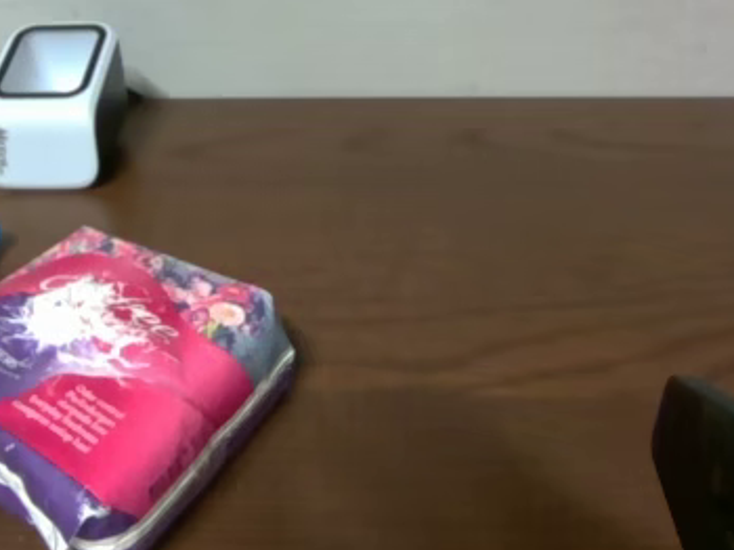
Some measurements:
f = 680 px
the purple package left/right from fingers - Left: 7.1 centimetres
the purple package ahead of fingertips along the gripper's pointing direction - 13.5 centimetres
